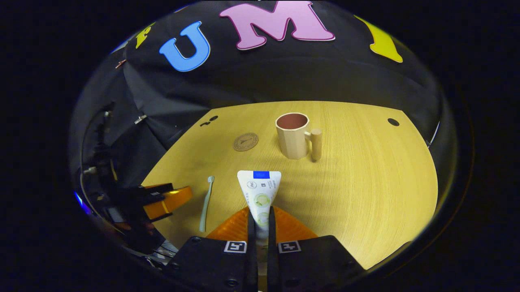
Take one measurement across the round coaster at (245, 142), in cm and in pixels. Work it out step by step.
True span: about 9.2 cm
Edges: (233, 146), (258, 137)
Apparent span = sqrt((258 - 233)^2 + (146 - 137)^2) = 27 px
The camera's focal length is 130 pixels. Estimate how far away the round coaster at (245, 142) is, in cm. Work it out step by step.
Distance from the camera = focal length * true span / apparent span = 130 * 9.2 / 27 = 44.3 cm
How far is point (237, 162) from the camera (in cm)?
37.4
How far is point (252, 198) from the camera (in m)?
0.131
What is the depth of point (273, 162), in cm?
33.4
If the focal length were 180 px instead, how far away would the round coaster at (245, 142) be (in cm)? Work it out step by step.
Distance from the camera = focal length * true span / apparent span = 180 * 9.2 / 27 = 61.3 cm
